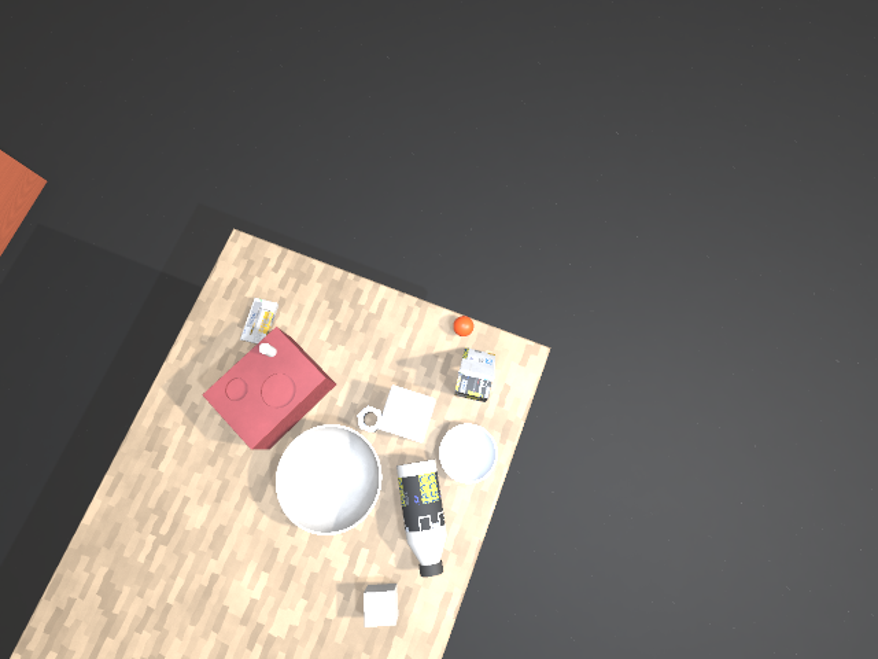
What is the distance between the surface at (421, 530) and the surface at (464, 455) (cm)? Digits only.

11.6

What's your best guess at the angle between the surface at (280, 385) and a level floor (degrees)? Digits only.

0

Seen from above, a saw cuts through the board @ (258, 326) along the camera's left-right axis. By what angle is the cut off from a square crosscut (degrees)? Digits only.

17

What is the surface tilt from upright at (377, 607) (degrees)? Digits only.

90

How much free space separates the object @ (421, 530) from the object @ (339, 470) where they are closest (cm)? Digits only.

2.1

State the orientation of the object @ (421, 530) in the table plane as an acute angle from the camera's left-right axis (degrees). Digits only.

81

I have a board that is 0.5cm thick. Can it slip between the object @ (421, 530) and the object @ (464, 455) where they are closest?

yes

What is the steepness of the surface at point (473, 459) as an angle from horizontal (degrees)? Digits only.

2

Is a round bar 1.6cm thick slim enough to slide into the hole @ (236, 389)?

yes

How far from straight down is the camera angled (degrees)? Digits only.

13

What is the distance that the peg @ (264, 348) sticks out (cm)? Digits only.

2.5

